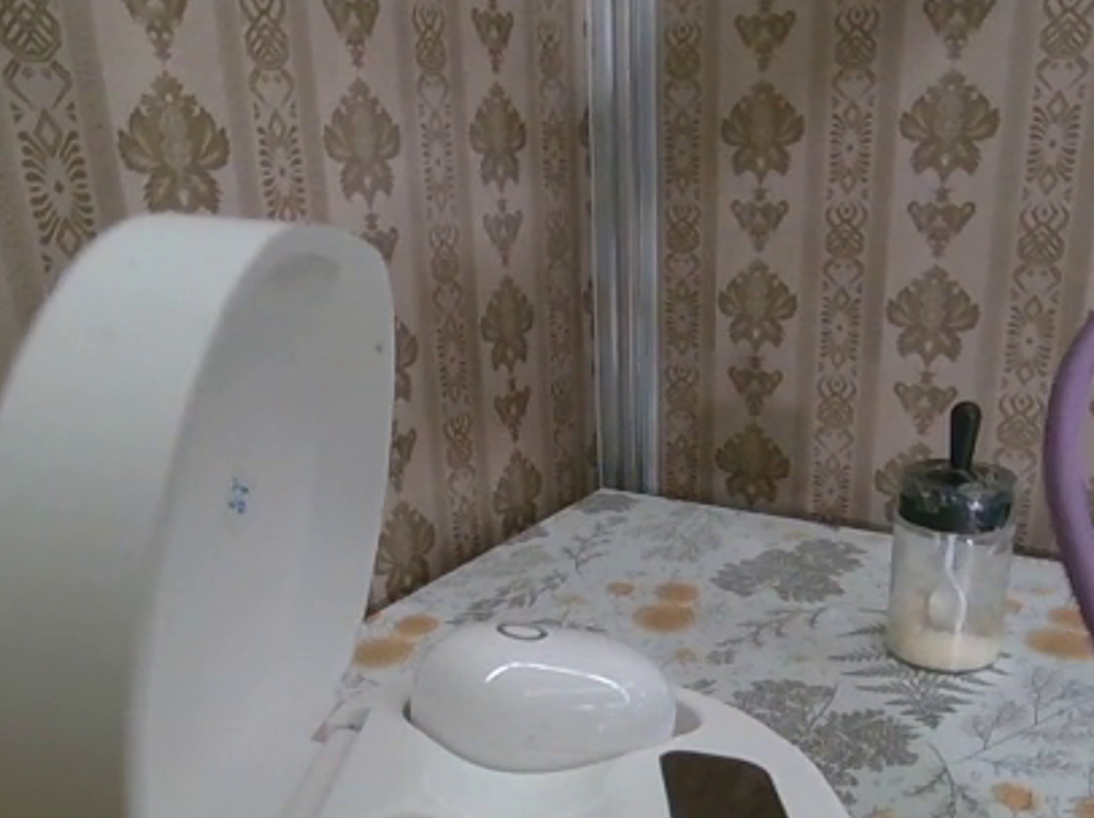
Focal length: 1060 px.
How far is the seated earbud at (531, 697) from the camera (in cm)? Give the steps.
True size ≈ 2.1 cm
Opposite edges: (409, 697), (673, 697)
Size in pixels = 673 - 409 = 264 px
Distance from the camera = focal length * true size / size in pixels = 1060 * 2.1 / 264 = 8.4 cm
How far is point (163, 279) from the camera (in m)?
0.048
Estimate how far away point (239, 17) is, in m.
0.558
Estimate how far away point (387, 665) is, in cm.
64.0
